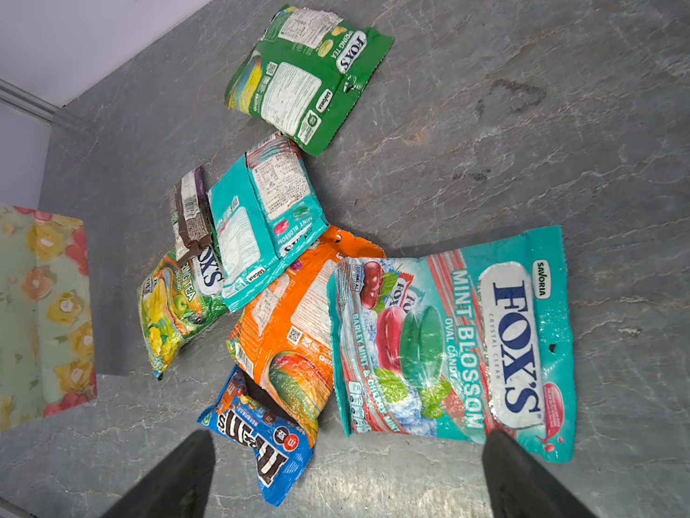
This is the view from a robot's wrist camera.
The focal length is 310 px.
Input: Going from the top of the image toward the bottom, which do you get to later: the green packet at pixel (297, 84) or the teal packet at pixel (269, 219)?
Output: the teal packet
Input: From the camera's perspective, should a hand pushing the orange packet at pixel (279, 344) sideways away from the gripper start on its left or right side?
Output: right
